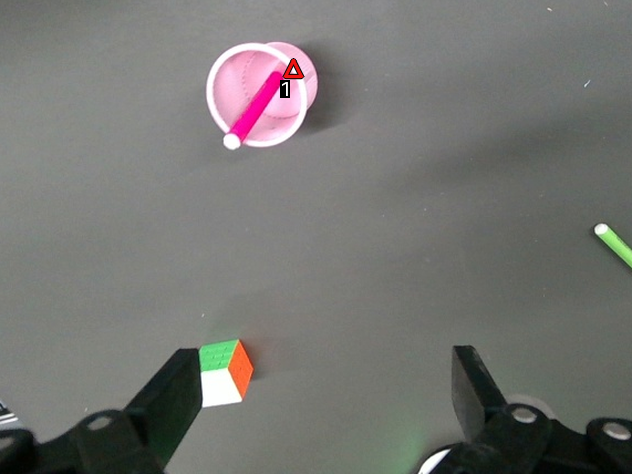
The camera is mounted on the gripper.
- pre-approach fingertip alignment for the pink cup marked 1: left by 0.044 m, up by 0.169 m
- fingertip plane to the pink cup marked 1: 0.223 m
